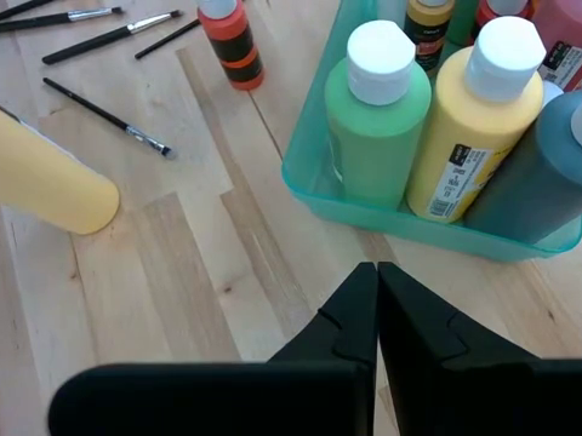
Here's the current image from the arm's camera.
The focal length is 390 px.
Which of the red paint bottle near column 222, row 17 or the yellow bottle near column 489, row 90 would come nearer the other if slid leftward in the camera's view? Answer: The yellow bottle.
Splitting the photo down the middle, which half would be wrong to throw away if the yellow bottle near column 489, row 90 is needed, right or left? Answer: Right.
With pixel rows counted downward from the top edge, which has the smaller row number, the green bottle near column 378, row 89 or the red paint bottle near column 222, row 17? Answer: The red paint bottle.
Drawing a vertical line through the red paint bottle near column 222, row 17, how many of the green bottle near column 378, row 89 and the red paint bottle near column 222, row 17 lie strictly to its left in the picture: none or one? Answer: None.
